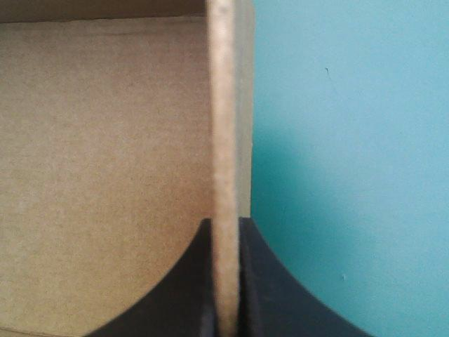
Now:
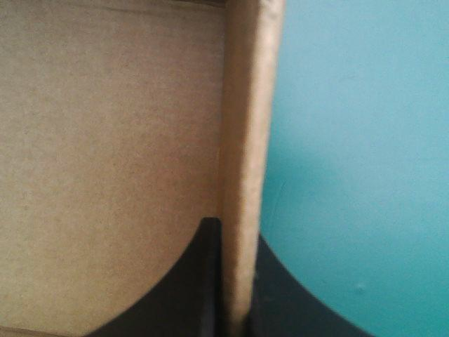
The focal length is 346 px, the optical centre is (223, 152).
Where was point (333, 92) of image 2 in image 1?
[318, 154]
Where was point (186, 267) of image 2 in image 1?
on the gripper
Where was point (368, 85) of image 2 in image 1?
[337, 149]
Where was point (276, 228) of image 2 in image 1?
[293, 234]
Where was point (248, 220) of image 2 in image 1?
moved
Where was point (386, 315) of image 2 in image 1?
[371, 294]
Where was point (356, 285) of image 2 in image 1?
[347, 271]
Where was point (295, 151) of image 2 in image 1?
[300, 187]
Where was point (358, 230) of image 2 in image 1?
[343, 234]
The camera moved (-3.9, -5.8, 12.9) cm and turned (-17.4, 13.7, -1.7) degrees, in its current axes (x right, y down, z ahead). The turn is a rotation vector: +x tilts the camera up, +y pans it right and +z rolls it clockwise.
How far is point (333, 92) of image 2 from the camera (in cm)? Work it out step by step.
In image 1: (318, 154)
Lens distortion: small
With the camera's turn undone = (318, 154) rotated by (17.4, -13.7, 1.7) degrees = (236, 49)
Shift in x = 236 − 333 = -97 px
Pixels from centre = 236 − 223 = 13 px
Depth = (focal length × move right − pixels from centre × move ahead) / shift = (346 × (-3.9) − 13 × 12.9) / (-97) = (-1349.4 − 167.7) / (-97) = -1517.1 / (-97) = 15.6 cm
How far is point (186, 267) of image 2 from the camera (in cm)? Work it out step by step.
In image 1: it moves with the camera, so can't triangulate
Estimated depth ≈ 8.6 cm
